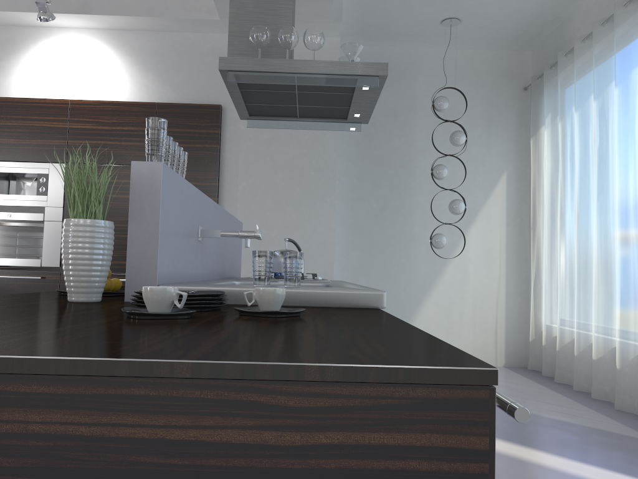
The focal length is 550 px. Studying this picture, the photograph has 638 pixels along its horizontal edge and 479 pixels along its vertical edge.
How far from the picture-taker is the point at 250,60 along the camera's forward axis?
296 cm

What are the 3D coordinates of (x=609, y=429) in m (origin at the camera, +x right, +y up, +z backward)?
(1.89, -1.23, -3.59)

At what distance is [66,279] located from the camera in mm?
1636

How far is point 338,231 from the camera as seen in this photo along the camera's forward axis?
604cm

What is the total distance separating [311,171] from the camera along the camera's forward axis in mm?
5203

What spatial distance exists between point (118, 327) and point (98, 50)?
497cm

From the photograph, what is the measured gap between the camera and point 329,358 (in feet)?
2.29

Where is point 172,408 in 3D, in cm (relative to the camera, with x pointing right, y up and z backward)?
(-17, -20, -66)

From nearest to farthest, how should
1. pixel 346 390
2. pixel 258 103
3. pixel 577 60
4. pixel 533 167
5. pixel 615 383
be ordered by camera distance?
1. pixel 346 390
2. pixel 258 103
3. pixel 615 383
4. pixel 577 60
5. pixel 533 167

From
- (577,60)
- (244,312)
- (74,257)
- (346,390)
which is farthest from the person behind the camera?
(577,60)

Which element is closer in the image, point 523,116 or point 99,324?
point 99,324

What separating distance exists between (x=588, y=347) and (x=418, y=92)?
10.4 feet

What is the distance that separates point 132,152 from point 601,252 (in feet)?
13.6

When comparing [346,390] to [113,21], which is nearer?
[346,390]

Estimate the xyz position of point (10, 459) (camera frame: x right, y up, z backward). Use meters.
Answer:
(-0.36, -0.26, -0.65)

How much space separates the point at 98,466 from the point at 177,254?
55.0 inches

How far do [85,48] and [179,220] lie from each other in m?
4.03

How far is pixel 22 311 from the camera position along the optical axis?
49.7 inches

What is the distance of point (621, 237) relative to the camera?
415 cm

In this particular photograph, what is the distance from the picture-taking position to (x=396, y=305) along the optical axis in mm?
6008

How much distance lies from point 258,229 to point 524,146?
15.2 feet

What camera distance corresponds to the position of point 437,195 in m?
6.09

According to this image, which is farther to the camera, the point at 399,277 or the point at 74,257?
the point at 399,277
